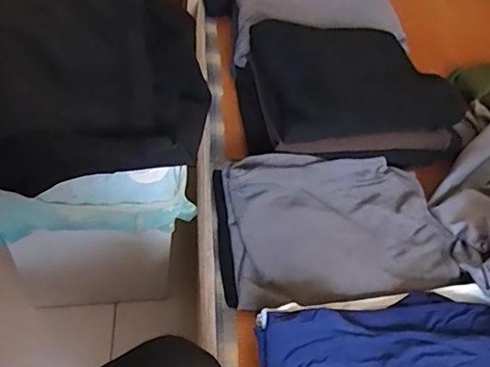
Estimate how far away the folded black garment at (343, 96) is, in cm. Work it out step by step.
Edge pixels: (254, 88), (462, 99)
Actual size ≈ 37.7 cm
Apparent size = √((462 - 254)² + (99 - 88)²) = 208 px
Focal length ≈ 480 px
Distance = focal length · actual size / apparent size = 480 · 37.7 / 208 = 87.0 cm
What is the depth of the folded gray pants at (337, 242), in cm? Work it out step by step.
Edge pixels: (219, 262), (451, 233)
Actual size ≈ 36.5 cm
Apparent size = √((451 - 219)² + (262 - 233)²) = 234 px
Distance = focal length · actual size / apparent size = 480 · 36.5 / 234 = 74.9 cm
